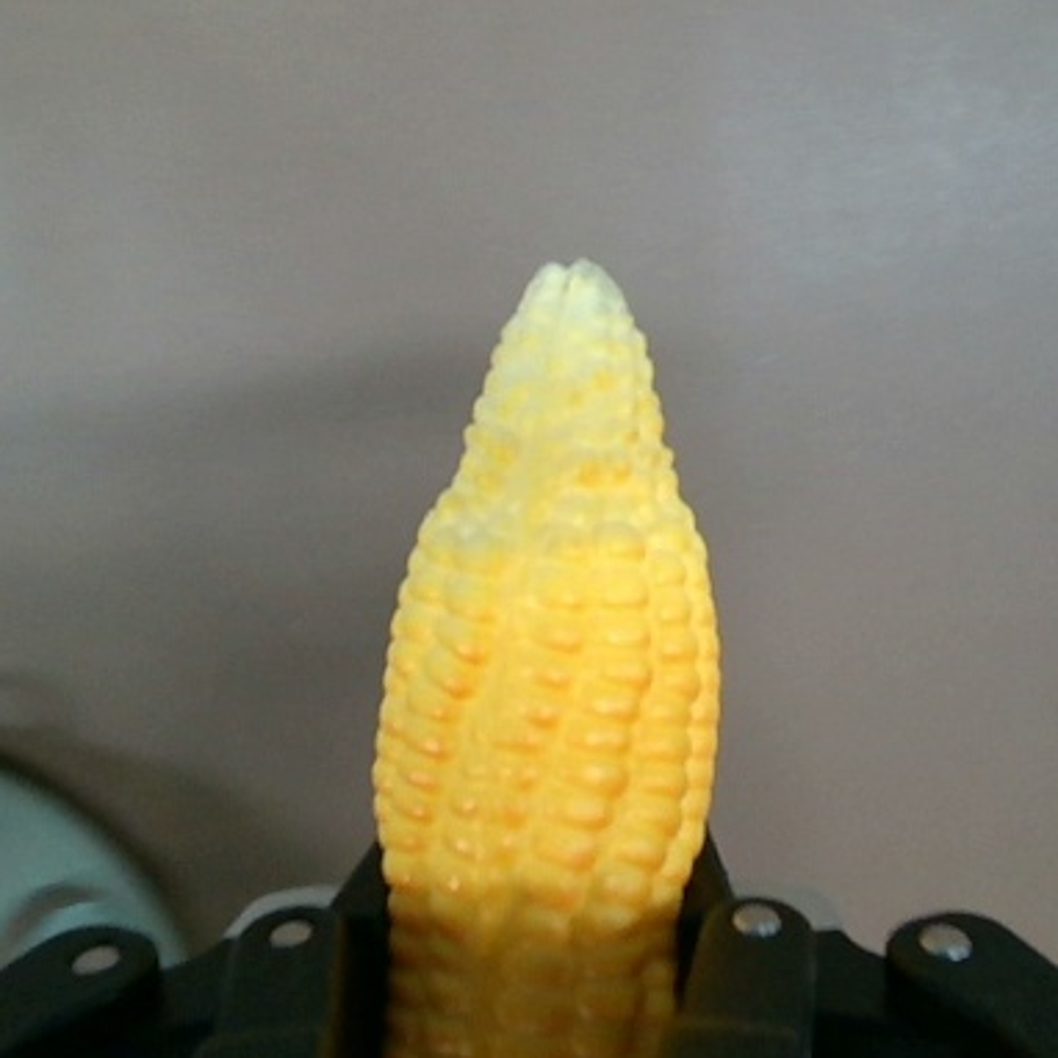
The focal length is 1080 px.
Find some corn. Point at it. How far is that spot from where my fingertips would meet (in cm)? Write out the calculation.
Where the fingertips would meet: at (553, 826), depth ≈ 16.4 cm
Corn: at (547, 724), depth ≈ 11.6 cm
Ahead = object depth - fingertip depth = 11.6 - 16.4 = -4.8 cm
Right of the fingertips ≈ 0.2 cm
Down from the fingertips ≈ -2.9 cm
Straight-line distance = sqrt(ahead^2 + right^2 + down^2) = sqrt((-4.8)^2 + 0.2^2 + (-2.9)^2) = 5.6 cm
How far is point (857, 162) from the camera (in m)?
0.39
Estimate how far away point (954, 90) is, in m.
0.39
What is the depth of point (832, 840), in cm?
43.7
